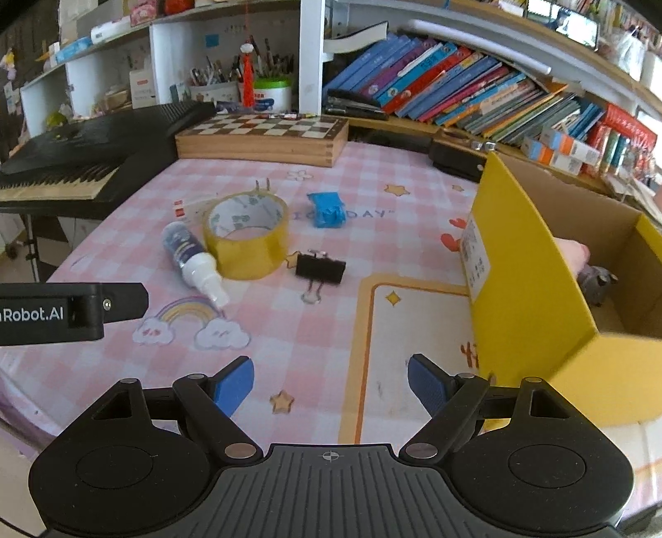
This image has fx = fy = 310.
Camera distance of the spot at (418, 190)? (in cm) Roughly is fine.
42 cm
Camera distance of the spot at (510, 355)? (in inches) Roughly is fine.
7 in
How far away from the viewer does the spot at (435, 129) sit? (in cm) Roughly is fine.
55 cm
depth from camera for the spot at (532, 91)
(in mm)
456 mm
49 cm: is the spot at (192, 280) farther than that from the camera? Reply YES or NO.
NO
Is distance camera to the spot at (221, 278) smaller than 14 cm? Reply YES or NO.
NO
